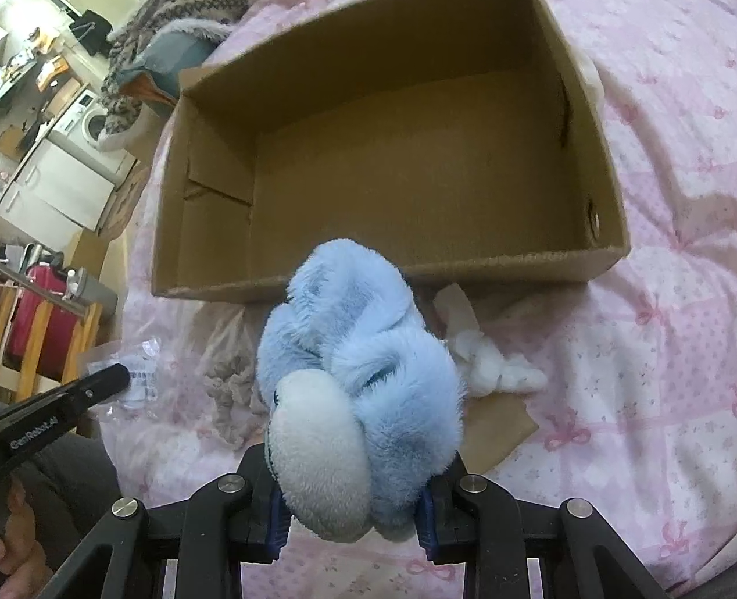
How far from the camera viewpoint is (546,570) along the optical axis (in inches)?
2.29

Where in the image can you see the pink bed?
(705, 331)

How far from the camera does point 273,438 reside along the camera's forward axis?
0.077 meters

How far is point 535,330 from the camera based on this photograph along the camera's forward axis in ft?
0.626

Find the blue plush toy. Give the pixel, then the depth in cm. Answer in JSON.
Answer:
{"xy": [362, 389], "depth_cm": 8.5}

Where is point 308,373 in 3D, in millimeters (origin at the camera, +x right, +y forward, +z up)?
(-15, 87, -18)

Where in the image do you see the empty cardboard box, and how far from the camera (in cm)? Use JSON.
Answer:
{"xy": [424, 205], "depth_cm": 24.9}

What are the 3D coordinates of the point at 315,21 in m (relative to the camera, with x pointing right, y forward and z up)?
(-0.033, 0.187, 0.190)

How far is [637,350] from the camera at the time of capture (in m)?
0.153

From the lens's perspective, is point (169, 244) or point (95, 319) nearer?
point (169, 244)

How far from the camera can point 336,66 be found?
9.36 inches

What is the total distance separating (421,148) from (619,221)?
0.175 metres

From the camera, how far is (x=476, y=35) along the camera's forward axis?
19.4cm

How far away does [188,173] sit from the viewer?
255mm

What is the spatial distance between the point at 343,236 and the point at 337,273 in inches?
7.03

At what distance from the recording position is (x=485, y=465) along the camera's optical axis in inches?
6.54

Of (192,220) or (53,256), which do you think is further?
(53,256)

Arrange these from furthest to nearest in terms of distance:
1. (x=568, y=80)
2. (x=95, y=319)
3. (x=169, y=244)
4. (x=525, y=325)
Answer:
(x=95, y=319)
(x=169, y=244)
(x=525, y=325)
(x=568, y=80)

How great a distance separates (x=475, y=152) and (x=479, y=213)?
0.049m

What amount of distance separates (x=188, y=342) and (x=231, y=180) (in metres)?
0.154
